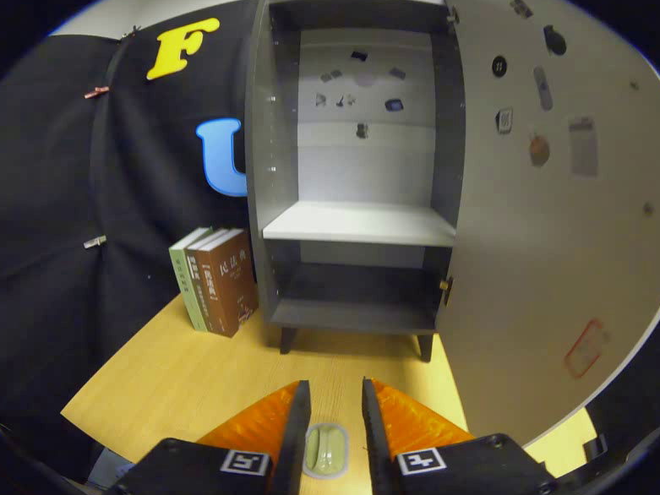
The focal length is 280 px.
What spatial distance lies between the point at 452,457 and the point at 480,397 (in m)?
0.288

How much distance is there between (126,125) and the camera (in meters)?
0.653

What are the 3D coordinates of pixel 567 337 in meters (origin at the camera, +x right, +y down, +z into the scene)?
(0.186, 0.077, 0.145)

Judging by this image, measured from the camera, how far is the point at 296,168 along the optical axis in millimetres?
679

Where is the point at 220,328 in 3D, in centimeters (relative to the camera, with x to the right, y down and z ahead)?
(-27.1, 22.4, 62.0)

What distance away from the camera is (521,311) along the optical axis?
0.728 feet

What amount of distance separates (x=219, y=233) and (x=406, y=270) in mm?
498

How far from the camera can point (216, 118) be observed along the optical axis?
0.687m

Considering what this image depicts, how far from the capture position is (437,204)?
0.610 meters

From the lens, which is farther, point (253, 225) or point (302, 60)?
point (302, 60)

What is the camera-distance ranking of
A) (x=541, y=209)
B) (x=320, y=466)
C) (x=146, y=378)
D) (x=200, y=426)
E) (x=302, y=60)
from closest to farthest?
(x=541, y=209), (x=320, y=466), (x=200, y=426), (x=146, y=378), (x=302, y=60)

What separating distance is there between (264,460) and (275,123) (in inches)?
22.54

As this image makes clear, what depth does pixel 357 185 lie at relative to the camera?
695mm

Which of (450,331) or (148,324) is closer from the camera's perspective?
(450,331)

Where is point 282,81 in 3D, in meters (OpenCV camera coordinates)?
(-0.105, -0.417, 0.496)

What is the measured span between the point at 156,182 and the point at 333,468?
3.167 feet

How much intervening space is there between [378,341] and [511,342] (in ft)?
1.305

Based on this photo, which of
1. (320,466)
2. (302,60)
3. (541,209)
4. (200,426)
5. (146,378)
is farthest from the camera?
(302,60)

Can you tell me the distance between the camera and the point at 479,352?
29.3cm

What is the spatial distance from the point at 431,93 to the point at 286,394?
0.759 m

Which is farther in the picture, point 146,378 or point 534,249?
point 146,378

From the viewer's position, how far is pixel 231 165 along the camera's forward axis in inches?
29.41

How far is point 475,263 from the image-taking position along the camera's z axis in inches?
13.57
